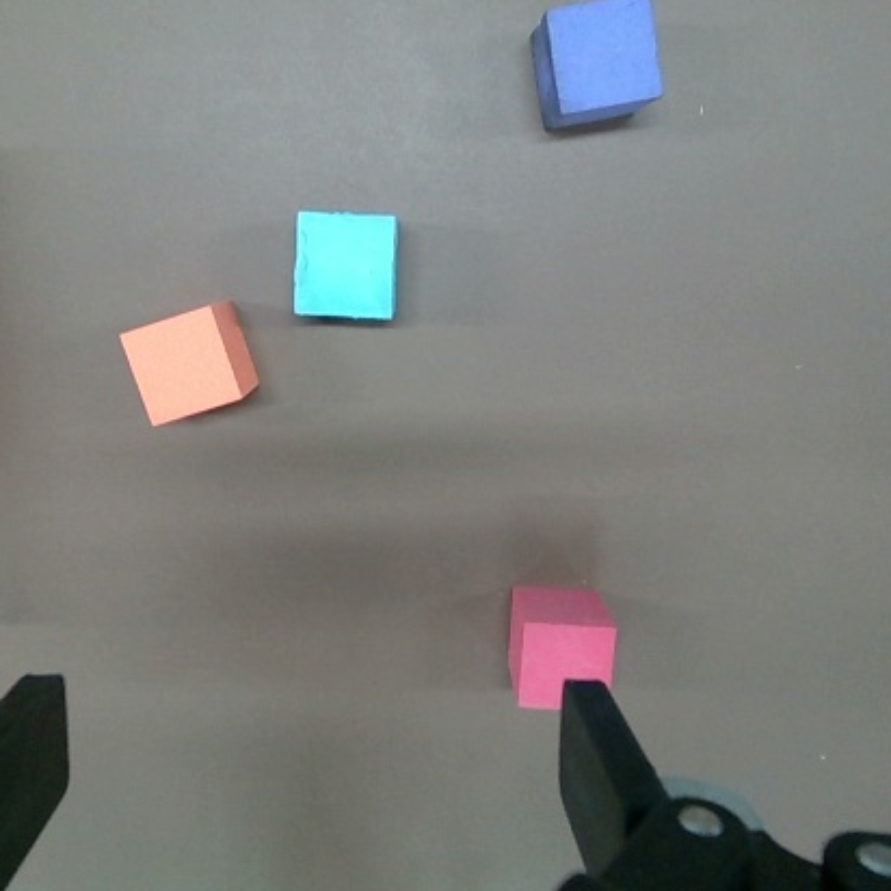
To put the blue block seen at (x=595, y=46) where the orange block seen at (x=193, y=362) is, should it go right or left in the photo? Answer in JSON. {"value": "left"}
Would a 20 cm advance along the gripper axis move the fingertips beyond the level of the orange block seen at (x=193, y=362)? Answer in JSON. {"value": false}
